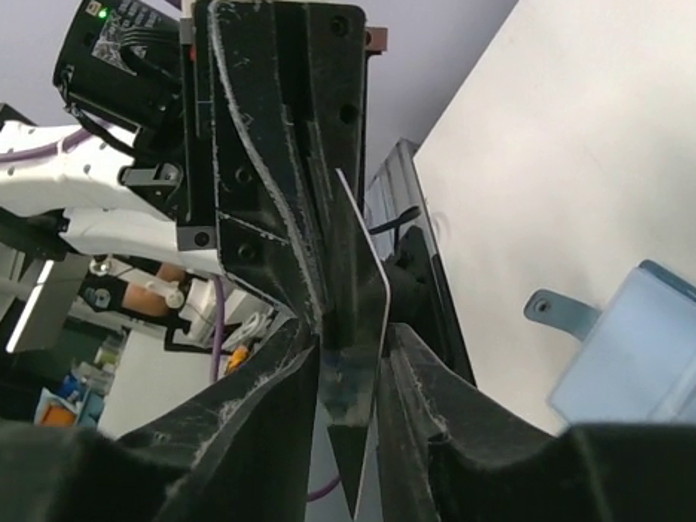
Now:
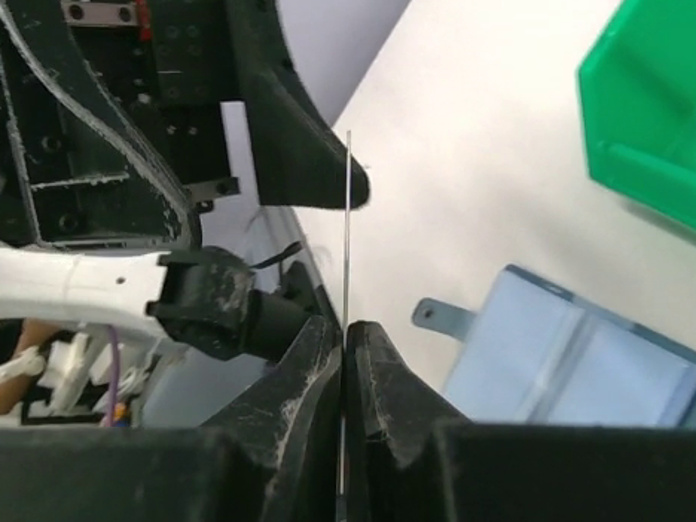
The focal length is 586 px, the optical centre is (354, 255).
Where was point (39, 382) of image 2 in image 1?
[179, 314]
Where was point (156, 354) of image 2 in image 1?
[279, 305]
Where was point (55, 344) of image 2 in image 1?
[193, 282]
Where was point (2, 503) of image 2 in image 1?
on the gripper
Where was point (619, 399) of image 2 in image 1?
out of view
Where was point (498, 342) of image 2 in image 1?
[623, 350]
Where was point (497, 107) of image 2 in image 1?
[654, 71]
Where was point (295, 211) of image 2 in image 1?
[419, 175]
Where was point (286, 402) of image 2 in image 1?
on the gripper
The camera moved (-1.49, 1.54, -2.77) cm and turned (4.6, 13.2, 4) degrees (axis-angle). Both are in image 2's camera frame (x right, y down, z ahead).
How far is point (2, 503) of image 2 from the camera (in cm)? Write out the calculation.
In image 1: it moves with the camera, so can't triangulate
Depth by eye ≈ 3.0 cm
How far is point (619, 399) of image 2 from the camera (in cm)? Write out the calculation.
In image 1: out of view, so can't triangulate
Depth by eye ≈ 28.6 cm
